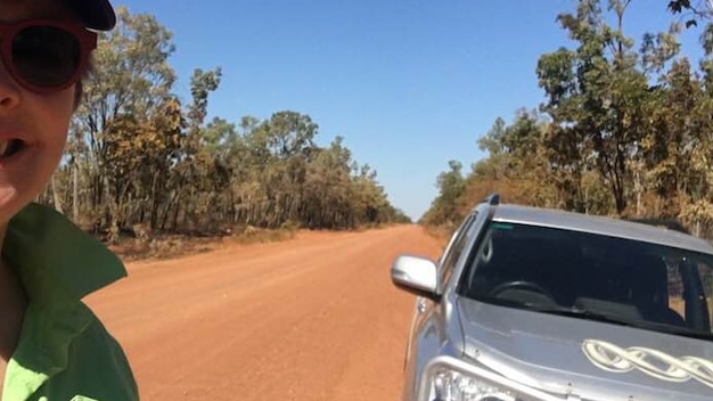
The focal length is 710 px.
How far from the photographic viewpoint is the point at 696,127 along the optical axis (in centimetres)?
1945

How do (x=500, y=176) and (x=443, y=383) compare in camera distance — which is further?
(x=500, y=176)

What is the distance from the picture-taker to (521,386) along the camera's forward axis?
104 inches

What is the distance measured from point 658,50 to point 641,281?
72.4 feet

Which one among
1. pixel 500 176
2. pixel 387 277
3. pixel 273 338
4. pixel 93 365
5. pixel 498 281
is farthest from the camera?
pixel 500 176

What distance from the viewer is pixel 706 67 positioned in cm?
2385

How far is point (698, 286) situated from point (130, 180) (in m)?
27.7

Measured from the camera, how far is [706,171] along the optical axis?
19.5 meters

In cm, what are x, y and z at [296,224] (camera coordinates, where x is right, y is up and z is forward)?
(-526, -215, 6241)

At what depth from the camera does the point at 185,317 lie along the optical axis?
10.2 m

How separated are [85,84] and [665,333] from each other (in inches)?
125

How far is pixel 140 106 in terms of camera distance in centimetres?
2766

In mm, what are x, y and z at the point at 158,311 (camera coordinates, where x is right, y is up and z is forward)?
(-2958, -1662, 10575)

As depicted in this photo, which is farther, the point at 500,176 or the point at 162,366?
the point at 500,176

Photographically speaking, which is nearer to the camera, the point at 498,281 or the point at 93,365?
the point at 93,365

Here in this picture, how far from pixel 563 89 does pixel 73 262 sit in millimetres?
23654

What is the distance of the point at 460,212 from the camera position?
176 ft

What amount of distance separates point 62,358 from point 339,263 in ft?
67.3

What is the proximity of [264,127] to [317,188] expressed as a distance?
8043mm

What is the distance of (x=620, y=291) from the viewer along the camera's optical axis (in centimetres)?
420

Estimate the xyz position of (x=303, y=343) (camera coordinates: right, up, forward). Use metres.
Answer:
(-0.68, -1.83, 9.09)

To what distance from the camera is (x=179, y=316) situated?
10.3 meters

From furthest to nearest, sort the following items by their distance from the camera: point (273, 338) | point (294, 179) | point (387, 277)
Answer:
point (294, 179) → point (387, 277) → point (273, 338)
